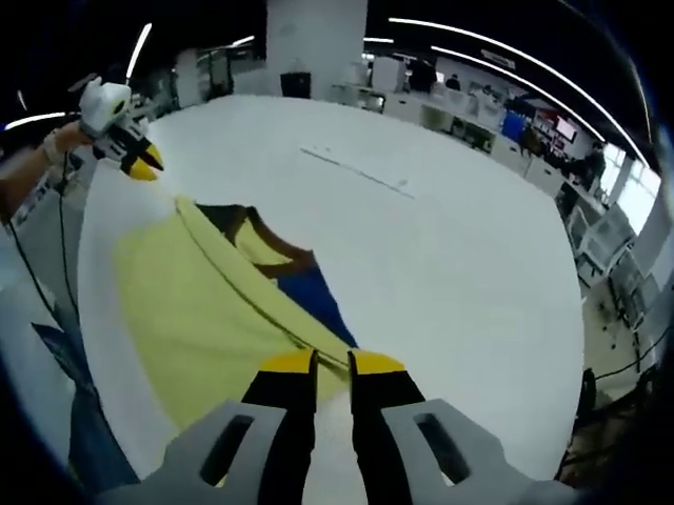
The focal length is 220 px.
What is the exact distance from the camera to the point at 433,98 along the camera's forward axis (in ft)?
6.60

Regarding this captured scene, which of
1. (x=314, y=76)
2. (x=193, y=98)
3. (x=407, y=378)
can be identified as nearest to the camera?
(x=407, y=378)

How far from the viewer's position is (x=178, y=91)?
12.576ft

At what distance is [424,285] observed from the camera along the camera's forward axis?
251 mm

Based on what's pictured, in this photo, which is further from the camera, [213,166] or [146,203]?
[213,166]

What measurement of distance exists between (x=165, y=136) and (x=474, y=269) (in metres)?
1.18

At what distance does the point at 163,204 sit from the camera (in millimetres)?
335

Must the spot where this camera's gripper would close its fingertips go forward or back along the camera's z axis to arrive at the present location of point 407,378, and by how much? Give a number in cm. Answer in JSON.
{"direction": "back", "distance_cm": 5.0}

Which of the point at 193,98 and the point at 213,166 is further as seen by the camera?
the point at 193,98

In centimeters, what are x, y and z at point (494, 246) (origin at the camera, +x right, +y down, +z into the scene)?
(27.7, -1.0, 31.1)

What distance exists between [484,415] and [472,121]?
229.5cm

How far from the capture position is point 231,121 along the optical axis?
73.8 cm

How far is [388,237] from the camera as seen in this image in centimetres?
30.4

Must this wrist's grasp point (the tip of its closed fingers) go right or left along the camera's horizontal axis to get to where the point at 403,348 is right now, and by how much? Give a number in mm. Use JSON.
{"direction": "right", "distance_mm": 58}

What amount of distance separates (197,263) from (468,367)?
13.36 inches

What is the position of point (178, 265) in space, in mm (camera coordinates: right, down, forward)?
(-204, 17, 243)

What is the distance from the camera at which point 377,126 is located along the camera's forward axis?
705mm

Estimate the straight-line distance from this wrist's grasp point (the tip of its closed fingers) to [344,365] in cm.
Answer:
7.0

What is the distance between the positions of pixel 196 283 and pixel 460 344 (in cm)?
30.9

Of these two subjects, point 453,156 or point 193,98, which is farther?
point 193,98

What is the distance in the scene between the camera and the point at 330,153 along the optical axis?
1.612ft

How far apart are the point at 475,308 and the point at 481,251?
0.12 meters

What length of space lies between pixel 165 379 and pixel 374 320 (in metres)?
0.23

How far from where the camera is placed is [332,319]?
0.21m

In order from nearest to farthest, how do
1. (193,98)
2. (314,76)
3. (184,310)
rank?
1. (184,310)
2. (314,76)
3. (193,98)

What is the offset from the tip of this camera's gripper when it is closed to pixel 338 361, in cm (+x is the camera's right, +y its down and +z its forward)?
(-0.7, 4.3, 5.6)

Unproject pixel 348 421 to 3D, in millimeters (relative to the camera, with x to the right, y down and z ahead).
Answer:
(12, 143, 149)
